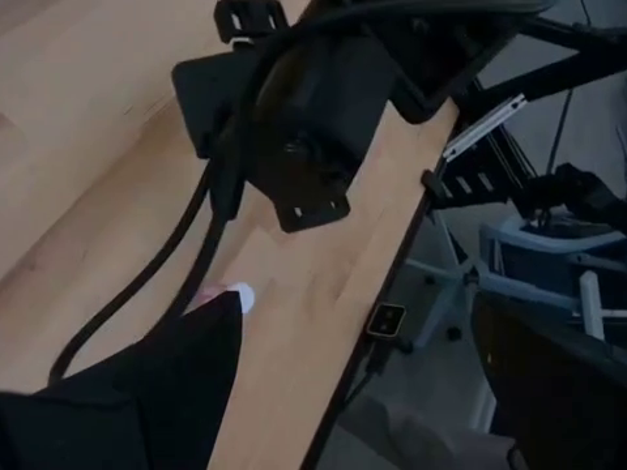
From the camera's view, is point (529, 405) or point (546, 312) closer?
point (529, 405)

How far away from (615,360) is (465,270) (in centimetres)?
199.9

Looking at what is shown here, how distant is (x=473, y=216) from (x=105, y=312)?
7.150ft

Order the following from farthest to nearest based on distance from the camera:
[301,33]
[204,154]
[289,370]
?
[289,370]
[204,154]
[301,33]

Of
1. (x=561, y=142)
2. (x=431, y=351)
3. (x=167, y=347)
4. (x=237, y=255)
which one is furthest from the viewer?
(x=561, y=142)

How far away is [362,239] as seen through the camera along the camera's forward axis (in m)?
0.55

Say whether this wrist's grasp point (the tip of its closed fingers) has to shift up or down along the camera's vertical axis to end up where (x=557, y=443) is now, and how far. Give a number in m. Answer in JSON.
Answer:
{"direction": "down", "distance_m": 0.017}

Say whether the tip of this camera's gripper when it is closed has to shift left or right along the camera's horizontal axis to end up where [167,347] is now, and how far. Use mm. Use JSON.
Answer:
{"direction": "left", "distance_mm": 38}

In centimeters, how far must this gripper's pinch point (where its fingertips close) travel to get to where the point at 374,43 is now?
13.8

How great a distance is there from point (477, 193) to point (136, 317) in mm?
716

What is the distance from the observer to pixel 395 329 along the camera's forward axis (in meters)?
0.50

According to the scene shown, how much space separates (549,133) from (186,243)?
3.60 meters

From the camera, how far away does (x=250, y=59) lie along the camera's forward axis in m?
0.27

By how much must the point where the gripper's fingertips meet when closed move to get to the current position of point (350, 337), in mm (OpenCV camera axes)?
(33, 106, 408)

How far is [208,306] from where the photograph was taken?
0.10 m

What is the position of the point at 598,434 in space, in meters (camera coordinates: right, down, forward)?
(0.044, 0.031, 0.064)

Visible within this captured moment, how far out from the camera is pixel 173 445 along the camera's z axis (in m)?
0.07

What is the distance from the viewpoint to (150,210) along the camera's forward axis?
37.4 cm

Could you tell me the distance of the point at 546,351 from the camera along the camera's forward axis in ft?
0.25

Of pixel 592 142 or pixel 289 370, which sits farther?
pixel 592 142

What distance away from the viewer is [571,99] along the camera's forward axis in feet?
11.77

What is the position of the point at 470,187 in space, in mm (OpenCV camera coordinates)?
(321, -97, 855)

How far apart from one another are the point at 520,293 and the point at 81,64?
57.05 inches

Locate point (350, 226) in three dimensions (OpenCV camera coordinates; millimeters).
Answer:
(47, -11, 535)

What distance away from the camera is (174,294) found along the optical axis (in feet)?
1.25

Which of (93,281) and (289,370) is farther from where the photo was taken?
(289,370)

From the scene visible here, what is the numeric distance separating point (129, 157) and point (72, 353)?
164 millimetres
